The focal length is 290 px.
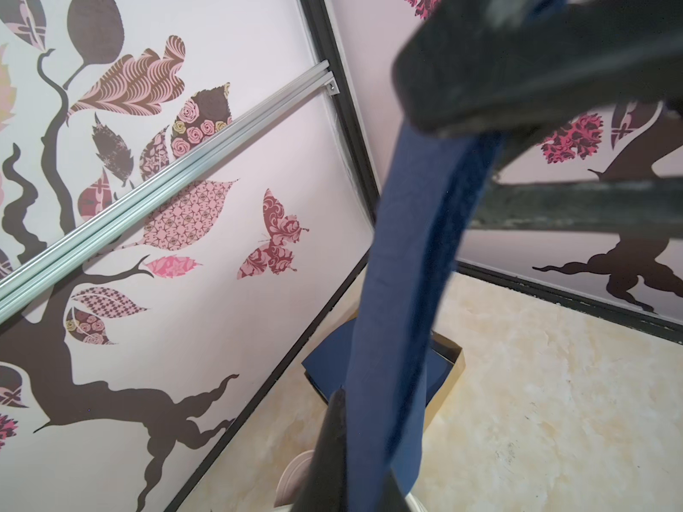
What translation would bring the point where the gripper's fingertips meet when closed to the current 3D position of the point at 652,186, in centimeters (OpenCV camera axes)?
(7.1, -6.2, -3.2)

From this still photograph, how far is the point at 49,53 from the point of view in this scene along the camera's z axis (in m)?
0.304

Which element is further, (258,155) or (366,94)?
(366,94)

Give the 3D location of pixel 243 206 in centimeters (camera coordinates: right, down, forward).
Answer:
(-18.2, -8.8, 53.3)

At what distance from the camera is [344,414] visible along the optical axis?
0.080 meters

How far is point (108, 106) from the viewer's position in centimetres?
35.0

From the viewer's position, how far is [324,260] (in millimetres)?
721

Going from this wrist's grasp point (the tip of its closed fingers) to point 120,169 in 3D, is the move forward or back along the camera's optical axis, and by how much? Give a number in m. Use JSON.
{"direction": "forward", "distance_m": 0.280}

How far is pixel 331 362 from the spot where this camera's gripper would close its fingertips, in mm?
442

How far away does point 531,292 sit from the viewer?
57.2cm

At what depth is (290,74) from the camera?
50.8 cm

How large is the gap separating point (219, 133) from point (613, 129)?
556mm

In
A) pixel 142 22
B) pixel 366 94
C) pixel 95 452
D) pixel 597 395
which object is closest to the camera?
pixel 142 22

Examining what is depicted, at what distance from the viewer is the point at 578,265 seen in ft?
1.762

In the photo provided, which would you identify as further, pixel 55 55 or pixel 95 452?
pixel 95 452

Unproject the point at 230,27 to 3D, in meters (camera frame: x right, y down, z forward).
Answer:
(-0.165, -0.319, 0.418)

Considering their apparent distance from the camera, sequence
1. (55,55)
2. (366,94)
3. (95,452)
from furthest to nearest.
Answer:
1. (366,94)
2. (95,452)
3. (55,55)

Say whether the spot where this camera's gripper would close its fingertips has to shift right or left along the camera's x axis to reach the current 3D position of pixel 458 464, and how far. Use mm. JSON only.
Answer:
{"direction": "right", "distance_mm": 168}

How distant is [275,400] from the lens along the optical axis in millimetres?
583

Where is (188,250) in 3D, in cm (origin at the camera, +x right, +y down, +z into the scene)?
(-25.5, -0.9, 48.0)

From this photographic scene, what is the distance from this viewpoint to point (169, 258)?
46.3 centimetres

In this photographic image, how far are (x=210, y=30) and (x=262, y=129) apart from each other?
15.2cm

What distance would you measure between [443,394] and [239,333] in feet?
1.303

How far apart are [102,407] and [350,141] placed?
636 millimetres

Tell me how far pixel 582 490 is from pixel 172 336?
623 mm

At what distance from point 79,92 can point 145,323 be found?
306 mm

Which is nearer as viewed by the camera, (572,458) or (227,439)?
(572,458)
